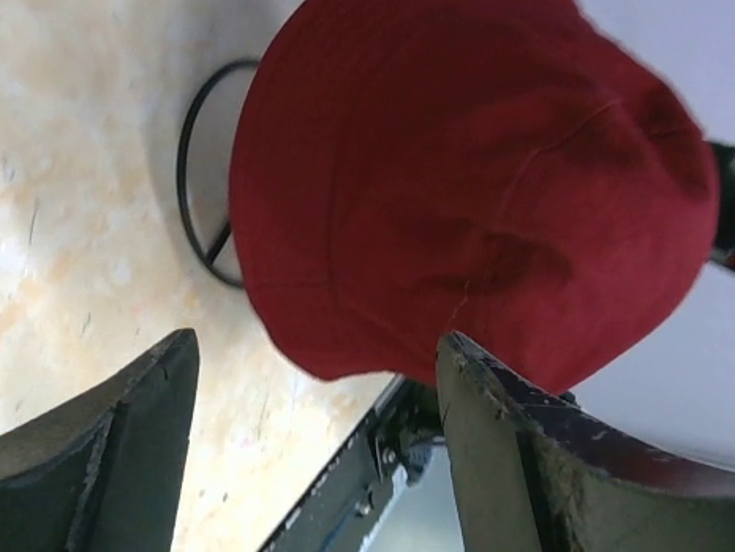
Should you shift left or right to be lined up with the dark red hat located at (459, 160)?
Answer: right
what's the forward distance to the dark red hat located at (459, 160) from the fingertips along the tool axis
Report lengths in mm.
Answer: 104 millimeters
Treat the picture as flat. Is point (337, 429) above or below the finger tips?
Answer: below
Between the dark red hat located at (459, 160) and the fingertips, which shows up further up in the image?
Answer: the dark red hat located at (459, 160)
